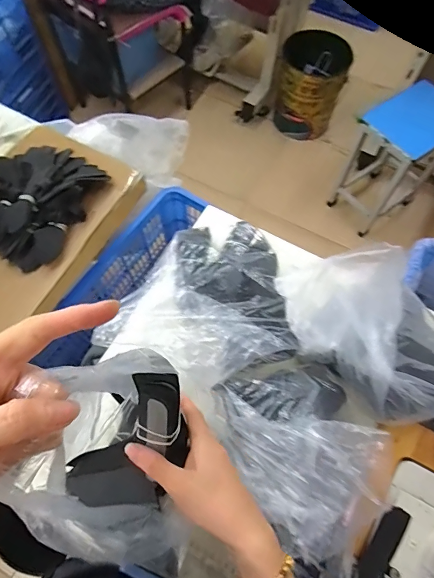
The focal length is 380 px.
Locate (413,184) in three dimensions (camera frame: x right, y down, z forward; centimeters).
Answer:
(80.2, -42.4, 155.3)

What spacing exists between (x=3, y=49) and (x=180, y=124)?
0.816 meters

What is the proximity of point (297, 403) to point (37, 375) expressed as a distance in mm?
321

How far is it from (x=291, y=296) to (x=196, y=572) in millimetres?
367

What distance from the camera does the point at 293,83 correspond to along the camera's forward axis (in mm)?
1487

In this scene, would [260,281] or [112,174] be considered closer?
[260,281]

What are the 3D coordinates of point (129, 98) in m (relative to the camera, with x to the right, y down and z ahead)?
(-0.340, -0.743, 1.482)

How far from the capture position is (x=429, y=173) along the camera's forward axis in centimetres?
150.3

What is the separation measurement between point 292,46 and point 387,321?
1.616m

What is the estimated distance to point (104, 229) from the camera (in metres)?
0.664

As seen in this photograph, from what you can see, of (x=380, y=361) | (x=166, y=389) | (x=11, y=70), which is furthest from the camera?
(x=11, y=70)

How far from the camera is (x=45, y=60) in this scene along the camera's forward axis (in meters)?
1.462

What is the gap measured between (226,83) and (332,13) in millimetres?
726

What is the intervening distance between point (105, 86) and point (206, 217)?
39.09 inches

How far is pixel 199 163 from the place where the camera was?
5.875ft

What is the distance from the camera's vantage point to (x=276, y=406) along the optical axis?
44.8cm

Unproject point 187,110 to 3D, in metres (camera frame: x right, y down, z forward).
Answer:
(-0.135, -0.821, 1.748)

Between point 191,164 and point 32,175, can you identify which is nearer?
point 32,175

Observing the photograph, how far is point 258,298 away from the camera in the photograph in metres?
0.530

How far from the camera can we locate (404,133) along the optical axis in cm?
126.7

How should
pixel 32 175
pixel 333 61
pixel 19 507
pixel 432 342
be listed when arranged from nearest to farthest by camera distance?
pixel 19 507, pixel 432 342, pixel 32 175, pixel 333 61

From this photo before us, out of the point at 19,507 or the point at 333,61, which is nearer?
the point at 19,507

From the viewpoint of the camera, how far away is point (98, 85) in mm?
1355
